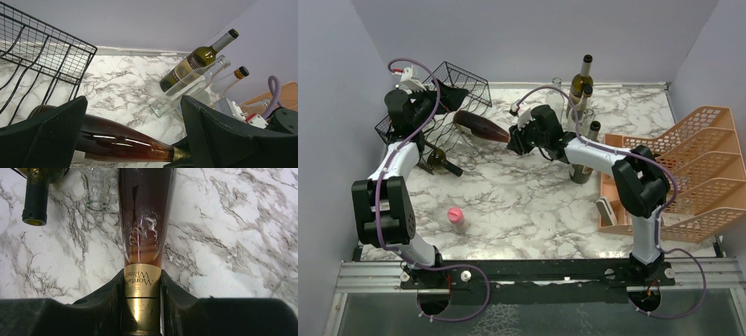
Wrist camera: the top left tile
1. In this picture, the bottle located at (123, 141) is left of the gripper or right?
left
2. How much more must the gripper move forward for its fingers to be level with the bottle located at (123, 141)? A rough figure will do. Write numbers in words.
one centimetre
